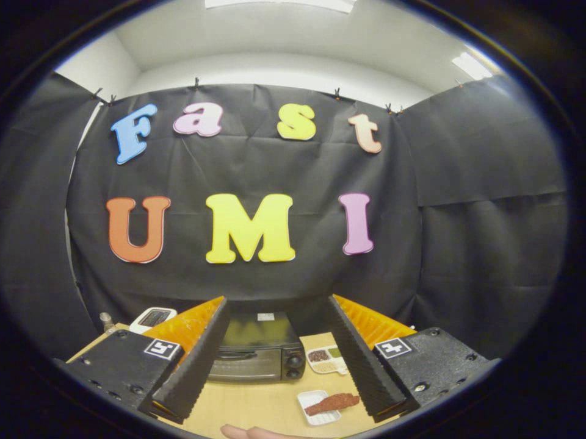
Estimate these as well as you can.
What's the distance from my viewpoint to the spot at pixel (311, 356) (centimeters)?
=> 48.3 cm, roughly.
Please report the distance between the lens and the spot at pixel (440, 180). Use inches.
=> 29.9 in.
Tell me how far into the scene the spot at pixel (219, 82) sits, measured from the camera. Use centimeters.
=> Roughly 71.5 cm from the viewpoint.
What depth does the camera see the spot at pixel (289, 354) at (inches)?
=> Estimated at 12.1 in.
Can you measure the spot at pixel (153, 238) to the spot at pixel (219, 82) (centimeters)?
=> About 93.0 cm, straight-line.
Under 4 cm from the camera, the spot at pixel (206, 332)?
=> nope
